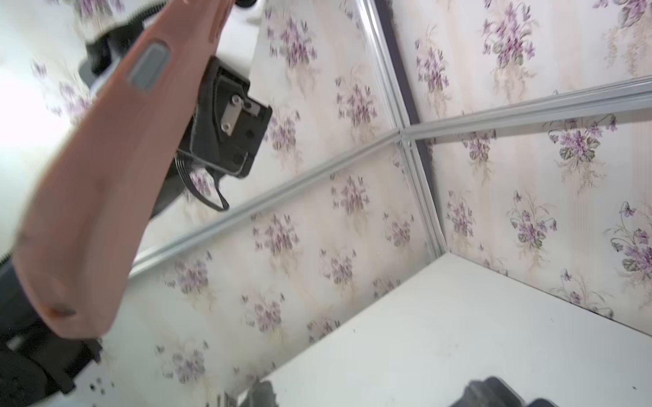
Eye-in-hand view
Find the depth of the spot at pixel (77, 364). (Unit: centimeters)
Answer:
It's about 41.4 centimeters away.
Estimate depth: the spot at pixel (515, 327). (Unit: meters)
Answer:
The spot at pixel (515, 327) sits about 0.552 meters away.
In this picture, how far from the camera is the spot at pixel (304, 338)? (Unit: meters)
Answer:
The depth is 0.858 meters.
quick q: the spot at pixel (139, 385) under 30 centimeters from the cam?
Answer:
no
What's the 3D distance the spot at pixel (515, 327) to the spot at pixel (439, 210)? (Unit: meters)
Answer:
It's about 0.435 meters.
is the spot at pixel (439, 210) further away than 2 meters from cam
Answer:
no
